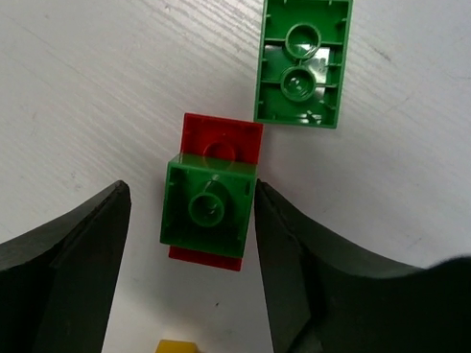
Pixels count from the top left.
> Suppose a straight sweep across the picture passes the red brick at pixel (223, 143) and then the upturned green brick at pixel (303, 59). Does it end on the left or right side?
right
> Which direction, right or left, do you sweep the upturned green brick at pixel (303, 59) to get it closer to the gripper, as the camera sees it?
left
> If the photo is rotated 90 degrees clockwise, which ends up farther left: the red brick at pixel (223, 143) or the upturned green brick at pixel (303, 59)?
the red brick
